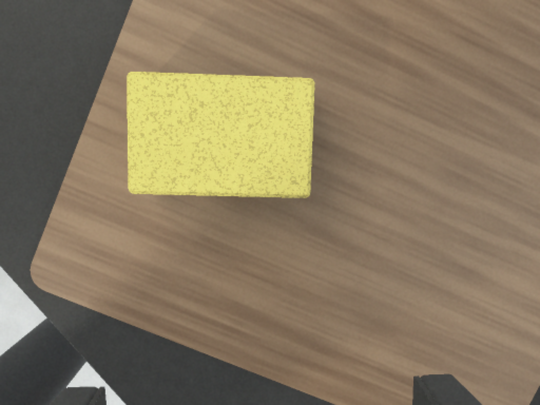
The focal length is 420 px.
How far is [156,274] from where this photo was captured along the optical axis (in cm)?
27.6

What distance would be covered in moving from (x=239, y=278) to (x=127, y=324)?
0.267 ft

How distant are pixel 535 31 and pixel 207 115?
0.214 m

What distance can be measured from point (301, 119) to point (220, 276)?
0.383 ft

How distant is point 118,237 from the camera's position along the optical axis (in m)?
0.272

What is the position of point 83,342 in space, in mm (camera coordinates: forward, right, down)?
(281, -124, 93)

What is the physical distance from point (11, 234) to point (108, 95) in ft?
0.359

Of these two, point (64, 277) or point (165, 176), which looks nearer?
point (165, 176)

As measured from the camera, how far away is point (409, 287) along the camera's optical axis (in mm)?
284

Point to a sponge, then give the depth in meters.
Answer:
(219, 135), 0.228 meters

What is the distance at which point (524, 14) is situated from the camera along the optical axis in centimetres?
26.5

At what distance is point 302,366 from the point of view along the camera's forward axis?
0.944ft

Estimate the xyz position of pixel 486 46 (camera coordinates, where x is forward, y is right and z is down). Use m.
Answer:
(0.266, 0.137, -0.098)

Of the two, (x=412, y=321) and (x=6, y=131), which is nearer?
(x=6, y=131)

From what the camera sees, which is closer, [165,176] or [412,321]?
[165,176]

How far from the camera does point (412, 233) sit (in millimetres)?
279

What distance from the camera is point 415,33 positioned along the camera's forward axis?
10.37 inches

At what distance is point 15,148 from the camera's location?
26.4cm
